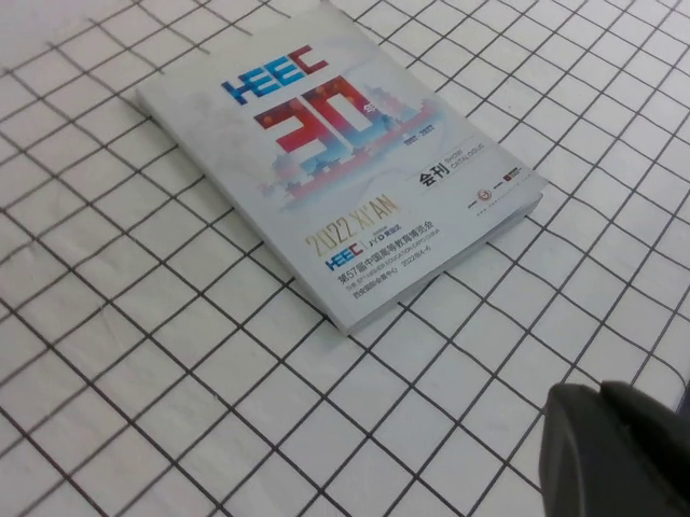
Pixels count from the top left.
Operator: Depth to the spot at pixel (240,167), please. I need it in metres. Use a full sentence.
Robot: Seen from the camera, the spot at pixel (240,167) lies at a depth of 0.531m.
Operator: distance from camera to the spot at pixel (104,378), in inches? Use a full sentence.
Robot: Along the camera's viewing axis, the spot at pixel (104,378) is 17.2in out.
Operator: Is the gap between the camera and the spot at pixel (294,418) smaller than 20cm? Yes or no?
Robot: No
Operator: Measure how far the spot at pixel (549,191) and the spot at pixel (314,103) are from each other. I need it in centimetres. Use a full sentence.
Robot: Measured in 3D, the distance from the spot at pixel (549,191) to the spot at pixel (314,103) is 22.1cm.
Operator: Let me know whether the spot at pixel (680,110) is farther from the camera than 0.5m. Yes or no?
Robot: Yes
